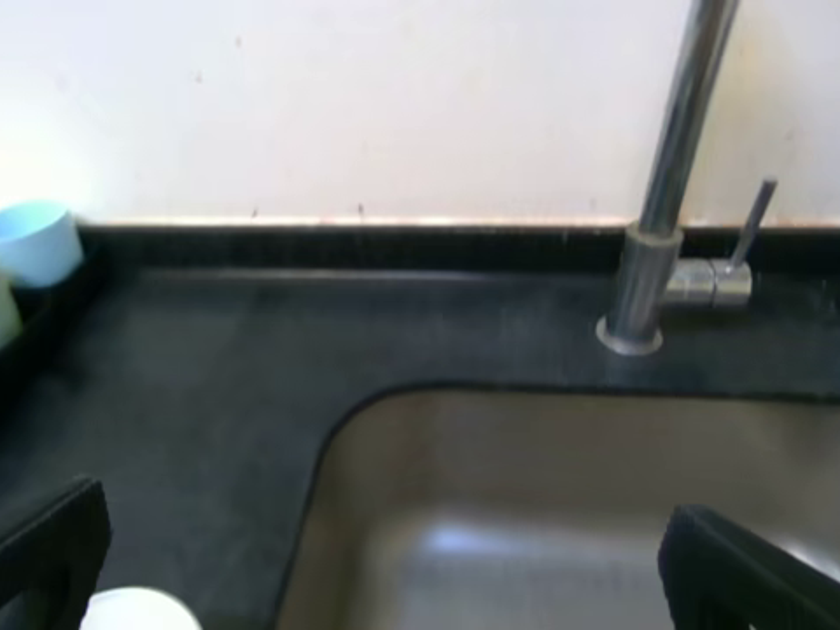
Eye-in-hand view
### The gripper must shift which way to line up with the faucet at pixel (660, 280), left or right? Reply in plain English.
The faucet at pixel (660, 280) is positioned to the gripper's right.

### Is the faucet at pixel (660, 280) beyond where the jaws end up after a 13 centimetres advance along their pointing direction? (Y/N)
Y

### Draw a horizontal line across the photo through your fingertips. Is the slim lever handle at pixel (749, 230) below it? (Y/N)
N.

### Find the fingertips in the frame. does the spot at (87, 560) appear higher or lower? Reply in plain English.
In the frame, the spot at (87, 560) appears lower than the fingertips.

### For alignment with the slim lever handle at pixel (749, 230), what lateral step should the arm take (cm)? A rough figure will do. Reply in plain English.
The off-center distance of the slim lever handle at pixel (749, 230) from the gripper centerline is 21 centimetres right.

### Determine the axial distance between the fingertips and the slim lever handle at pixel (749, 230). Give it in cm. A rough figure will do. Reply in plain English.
Measured along the approach axis, the fingertips are short of the slim lever handle at pixel (749, 230) by 28 centimetres.

